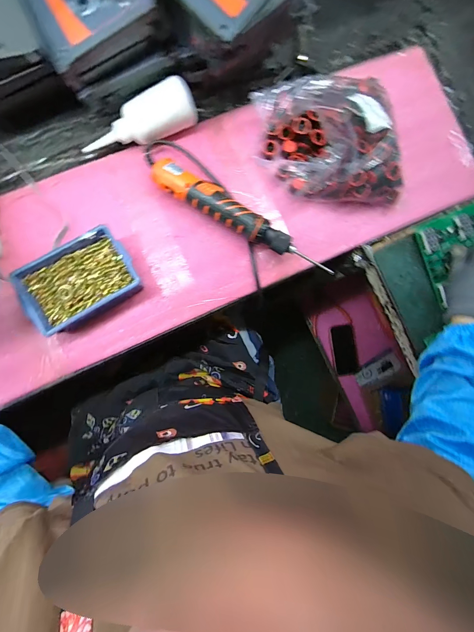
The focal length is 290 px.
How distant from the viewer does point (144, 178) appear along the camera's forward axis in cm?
44.5

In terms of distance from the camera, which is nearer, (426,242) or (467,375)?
(467,375)

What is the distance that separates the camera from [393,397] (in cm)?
82.6

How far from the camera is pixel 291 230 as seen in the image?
1.552ft

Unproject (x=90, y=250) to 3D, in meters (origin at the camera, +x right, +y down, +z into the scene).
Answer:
(-0.205, -0.092, 0.401)

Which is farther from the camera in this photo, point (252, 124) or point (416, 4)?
point (416, 4)

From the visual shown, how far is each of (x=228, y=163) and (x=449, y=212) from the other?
0.376 m

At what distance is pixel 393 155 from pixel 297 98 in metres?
0.161

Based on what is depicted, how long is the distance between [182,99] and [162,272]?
0.826 feet

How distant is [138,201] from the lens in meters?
0.445

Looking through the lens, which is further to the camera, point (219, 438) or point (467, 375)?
point (467, 375)

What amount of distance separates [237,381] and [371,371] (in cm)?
52.0

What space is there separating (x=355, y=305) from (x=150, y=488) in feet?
2.589

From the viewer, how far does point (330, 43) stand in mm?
483

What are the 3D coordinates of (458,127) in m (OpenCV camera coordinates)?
(0.385, -0.328, 0.499)

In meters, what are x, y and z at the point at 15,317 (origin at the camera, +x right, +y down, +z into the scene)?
(-0.325, 0.002, 0.422)

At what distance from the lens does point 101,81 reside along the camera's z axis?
39.0 centimetres

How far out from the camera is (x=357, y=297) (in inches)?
34.04

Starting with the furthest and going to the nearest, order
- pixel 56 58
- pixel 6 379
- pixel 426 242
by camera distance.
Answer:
pixel 426 242 → pixel 6 379 → pixel 56 58

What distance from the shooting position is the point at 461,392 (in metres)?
0.385

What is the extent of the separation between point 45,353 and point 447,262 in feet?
2.106

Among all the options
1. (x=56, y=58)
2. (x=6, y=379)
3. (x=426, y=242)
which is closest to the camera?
(x=56, y=58)

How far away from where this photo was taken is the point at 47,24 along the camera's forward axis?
0.341m
